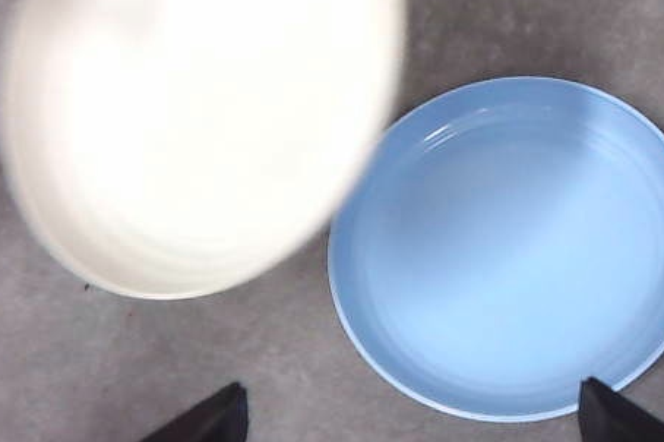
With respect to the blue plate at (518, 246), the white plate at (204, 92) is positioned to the left in the frame.
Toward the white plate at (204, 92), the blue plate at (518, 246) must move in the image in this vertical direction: up.
